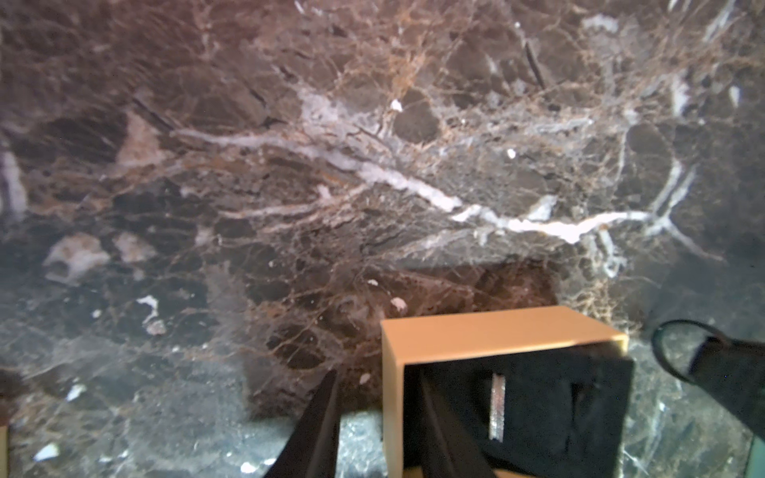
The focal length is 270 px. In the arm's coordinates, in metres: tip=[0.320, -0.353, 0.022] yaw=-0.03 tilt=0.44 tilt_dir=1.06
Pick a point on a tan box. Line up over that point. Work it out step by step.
Tan box: pixel (428, 339)
Where the gripper would land: (375, 383)
Error right in the image: about 0.014 m
Error up in the image: about 0.018 m
Image right, in the arm's axes = (cos(yaw), sin(yaw)) = (cos(-0.03), sin(-0.03)) = (1.000, -0.030)
Image up, in the arm's axes = (-sin(yaw), cos(yaw)) = (0.030, 1.000)
Move = error right * image right + error up * image up = 0.014 * (1.000, -0.030) + 0.018 * (0.030, 1.000) = (0.015, 0.018) m
Goal = tip + move = (0.320, -0.353) + (0.015, 0.018) = (0.335, -0.335) m
Distance to move = sqrt(0.015^2 + 0.018^2) = 0.023 m
Lined up before the move (within 0.02 m)? 0.023 >= 0.02, so no
